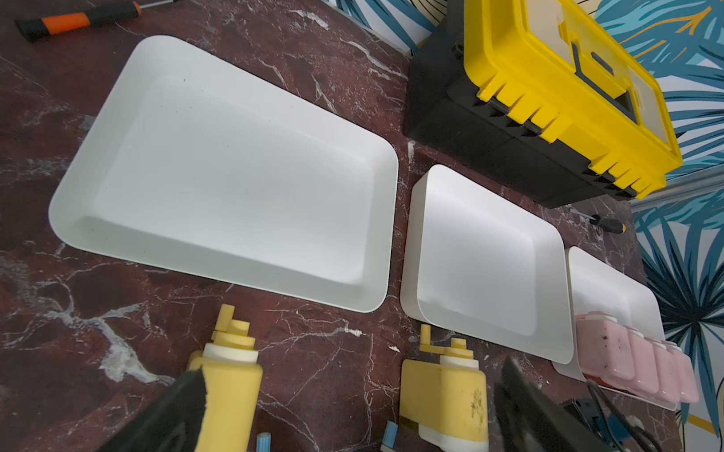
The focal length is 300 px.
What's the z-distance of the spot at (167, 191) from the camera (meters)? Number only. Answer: 0.259
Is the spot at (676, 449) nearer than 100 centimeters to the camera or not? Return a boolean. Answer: True
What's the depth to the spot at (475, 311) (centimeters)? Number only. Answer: 40.8
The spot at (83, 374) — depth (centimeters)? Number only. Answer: 20.8
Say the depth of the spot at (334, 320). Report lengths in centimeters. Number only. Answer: 31.0
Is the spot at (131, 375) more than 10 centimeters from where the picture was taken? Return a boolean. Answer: True
